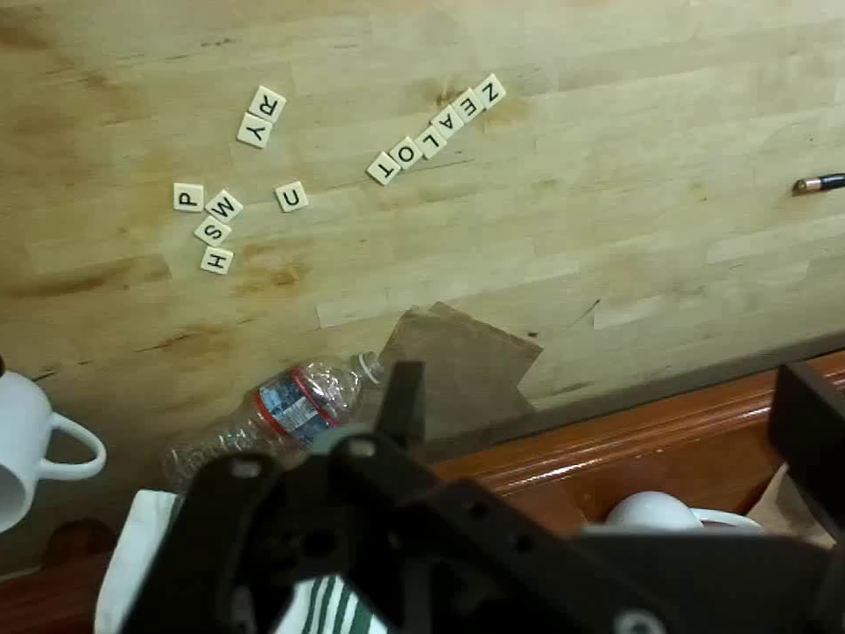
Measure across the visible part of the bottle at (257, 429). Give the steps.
Actual size ~ 19.3 cm
Edges: (168, 478), (381, 363)
Apparent size = sqrt((381 - 168)**2 + (478 - 363)**2) = 242 px
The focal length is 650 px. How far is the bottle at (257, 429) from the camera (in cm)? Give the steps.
Distance = focal length * actual size / apparent size = 650 * 19.3 / 242 = 51.8 cm
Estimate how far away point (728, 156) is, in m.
0.566
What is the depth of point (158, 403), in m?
0.529
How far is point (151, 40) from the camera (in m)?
0.393
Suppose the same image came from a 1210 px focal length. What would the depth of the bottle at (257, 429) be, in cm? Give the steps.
Distance = focal length * actual size / apparent size = 1210 * 19.3 / 242 = 96.5 cm
